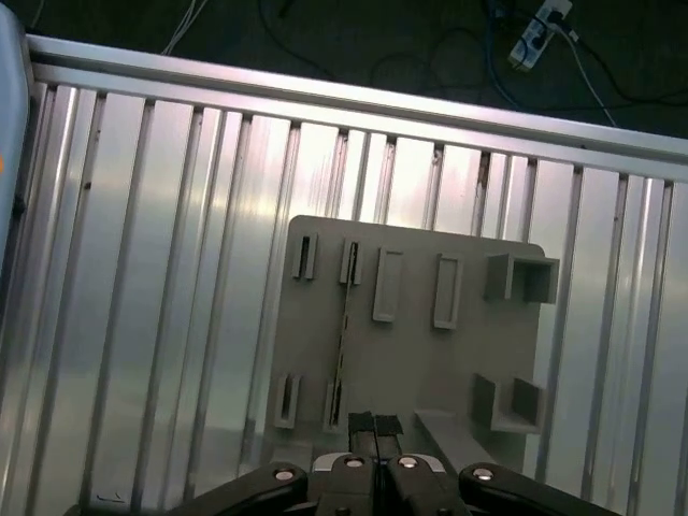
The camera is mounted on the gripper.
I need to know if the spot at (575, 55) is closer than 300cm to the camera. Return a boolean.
True
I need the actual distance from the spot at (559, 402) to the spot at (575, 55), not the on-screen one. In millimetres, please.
1226mm.
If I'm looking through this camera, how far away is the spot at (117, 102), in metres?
0.342m.
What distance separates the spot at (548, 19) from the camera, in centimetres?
118.8cm.
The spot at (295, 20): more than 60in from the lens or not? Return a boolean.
False
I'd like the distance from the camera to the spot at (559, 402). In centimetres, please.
34.4cm.
